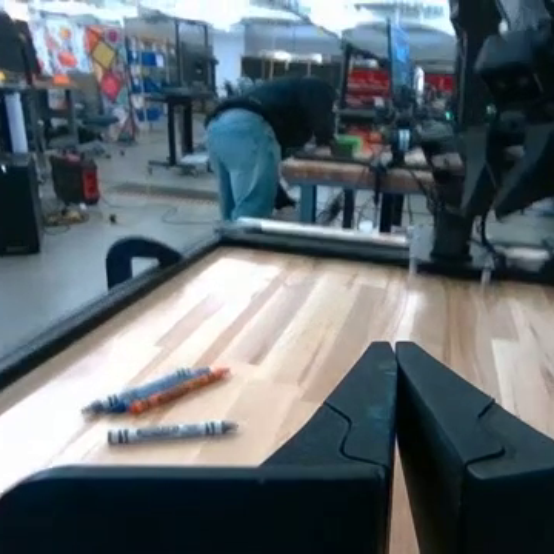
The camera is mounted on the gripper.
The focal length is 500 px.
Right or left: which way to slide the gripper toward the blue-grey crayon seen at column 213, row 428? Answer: left
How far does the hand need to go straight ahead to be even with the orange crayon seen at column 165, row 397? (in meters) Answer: 0.253
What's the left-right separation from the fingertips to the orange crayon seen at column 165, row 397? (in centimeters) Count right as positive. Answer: -16.3
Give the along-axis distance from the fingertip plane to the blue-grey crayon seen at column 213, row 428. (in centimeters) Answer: 21.8
